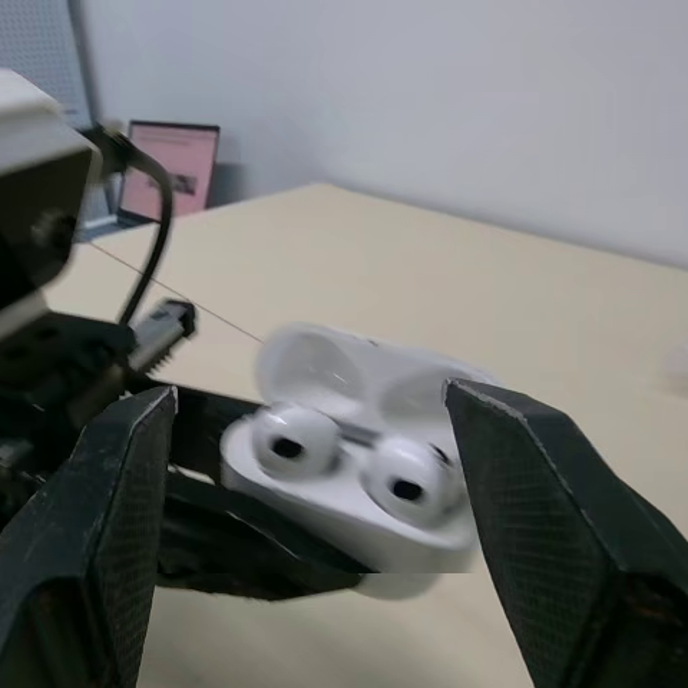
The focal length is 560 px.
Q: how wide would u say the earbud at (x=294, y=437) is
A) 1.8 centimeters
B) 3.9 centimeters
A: A)
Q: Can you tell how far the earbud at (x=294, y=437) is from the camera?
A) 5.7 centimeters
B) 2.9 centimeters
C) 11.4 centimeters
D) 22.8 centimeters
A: C)
